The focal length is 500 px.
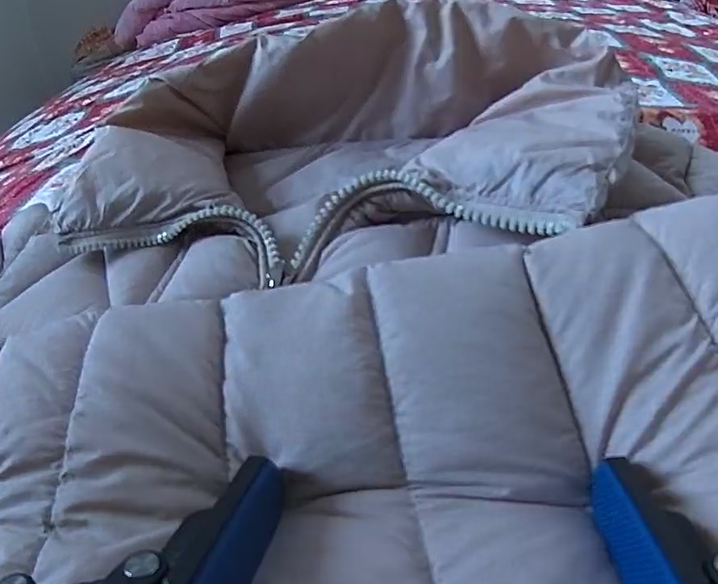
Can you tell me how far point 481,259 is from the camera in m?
0.130

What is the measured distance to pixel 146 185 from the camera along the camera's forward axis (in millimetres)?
195

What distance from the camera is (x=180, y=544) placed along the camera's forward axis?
0.073m

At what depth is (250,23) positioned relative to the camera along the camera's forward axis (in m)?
0.819

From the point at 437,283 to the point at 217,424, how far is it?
65mm

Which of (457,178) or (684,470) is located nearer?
(684,470)

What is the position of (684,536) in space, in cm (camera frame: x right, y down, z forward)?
(5.3, 4.0, 6.2)

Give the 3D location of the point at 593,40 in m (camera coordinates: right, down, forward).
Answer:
(0.099, -0.115, 0.184)

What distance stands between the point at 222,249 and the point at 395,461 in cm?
11.1

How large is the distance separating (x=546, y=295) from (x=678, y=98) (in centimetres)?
32.3

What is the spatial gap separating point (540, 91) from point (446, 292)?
12.3cm

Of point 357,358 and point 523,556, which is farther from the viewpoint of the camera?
point 357,358

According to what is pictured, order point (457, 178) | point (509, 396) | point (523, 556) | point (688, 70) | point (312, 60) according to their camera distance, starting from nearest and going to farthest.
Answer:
point (523, 556), point (509, 396), point (457, 178), point (312, 60), point (688, 70)

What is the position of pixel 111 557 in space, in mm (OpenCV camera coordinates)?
(-56, 55, 86)

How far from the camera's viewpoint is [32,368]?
12.6 centimetres

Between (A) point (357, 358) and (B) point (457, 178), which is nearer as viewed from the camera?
(A) point (357, 358)

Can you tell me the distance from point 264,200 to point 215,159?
0.036 metres

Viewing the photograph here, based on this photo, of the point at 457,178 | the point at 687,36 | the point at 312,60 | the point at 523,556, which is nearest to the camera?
the point at 523,556

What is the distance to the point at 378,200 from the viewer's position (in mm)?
178

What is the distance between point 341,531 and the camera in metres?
0.094

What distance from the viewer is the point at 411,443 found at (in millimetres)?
102

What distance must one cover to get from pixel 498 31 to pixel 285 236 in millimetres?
134

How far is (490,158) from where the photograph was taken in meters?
0.159
